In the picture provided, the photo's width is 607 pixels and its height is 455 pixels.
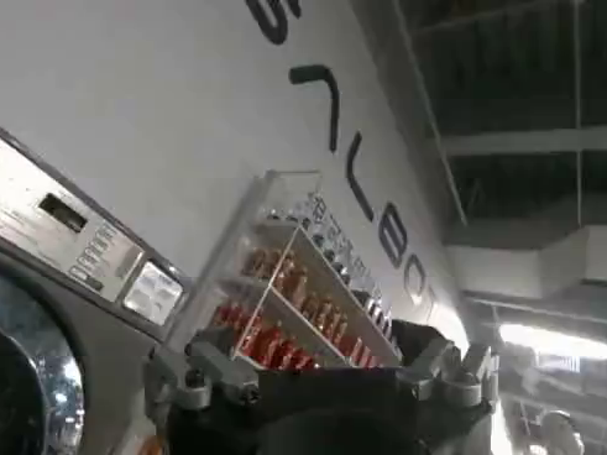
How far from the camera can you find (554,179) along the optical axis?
4.625 meters

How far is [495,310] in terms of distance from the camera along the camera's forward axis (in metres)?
6.270

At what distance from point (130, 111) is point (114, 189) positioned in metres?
0.308

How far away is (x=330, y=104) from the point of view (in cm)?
273.2

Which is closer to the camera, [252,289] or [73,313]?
[73,313]

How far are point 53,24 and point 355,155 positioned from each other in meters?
2.100

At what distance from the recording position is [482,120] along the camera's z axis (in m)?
3.654

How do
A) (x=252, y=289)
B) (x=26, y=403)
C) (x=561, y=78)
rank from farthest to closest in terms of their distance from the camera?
(x=561, y=78)
(x=252, y=289)
(x=26, y=403)

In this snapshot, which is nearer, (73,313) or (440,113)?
(73,313)

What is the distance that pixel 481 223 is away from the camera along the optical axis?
4.919 meters

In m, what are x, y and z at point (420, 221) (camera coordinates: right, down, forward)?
(1.230, -0.057, 4.321)

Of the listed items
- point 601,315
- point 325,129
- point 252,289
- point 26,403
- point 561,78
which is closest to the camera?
point 26,403

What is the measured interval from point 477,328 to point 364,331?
487.5cm

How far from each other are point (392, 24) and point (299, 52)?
1.424 meters

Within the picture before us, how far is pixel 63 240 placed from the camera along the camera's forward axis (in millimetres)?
612

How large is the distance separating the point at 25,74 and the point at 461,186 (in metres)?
4.413

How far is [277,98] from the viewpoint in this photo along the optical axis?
228.3 centimetres

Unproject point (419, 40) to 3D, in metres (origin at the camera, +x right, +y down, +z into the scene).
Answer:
(0.988, -1.592, 3.516)

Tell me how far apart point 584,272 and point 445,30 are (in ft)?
11.723

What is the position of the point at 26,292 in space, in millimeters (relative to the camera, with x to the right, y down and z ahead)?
(-405, 95, 585)

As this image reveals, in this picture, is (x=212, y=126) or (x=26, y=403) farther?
(x=212, y=126)

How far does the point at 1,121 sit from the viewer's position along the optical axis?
1.243m

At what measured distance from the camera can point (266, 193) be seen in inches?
82.62
